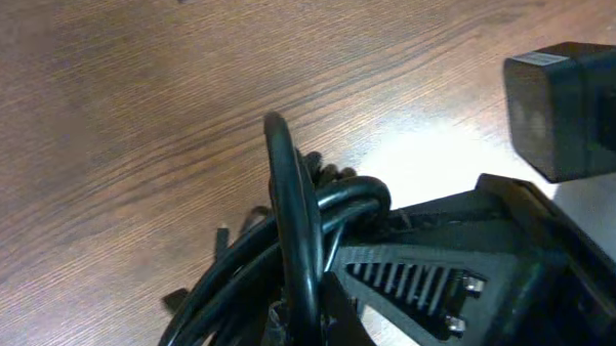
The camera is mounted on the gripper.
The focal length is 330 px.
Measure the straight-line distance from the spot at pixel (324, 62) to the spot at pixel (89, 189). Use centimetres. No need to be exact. Just about 22 cm.
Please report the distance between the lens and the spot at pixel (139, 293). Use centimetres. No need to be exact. It's roughly 28 cm from the lens.
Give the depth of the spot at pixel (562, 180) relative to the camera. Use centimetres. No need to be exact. Depth: 11 cm.
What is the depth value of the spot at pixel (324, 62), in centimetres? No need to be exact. Around 30 cm.
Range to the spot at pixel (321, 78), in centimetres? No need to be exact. I'd say 30 cm.
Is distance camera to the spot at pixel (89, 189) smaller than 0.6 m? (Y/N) Y
